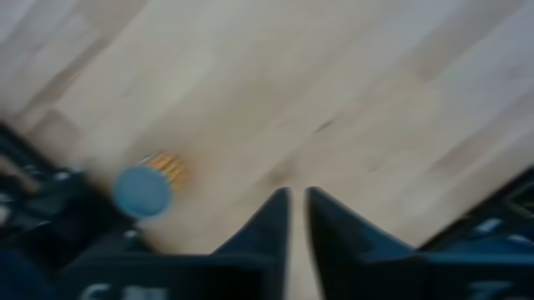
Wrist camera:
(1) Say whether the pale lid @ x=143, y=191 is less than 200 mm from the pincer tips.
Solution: no
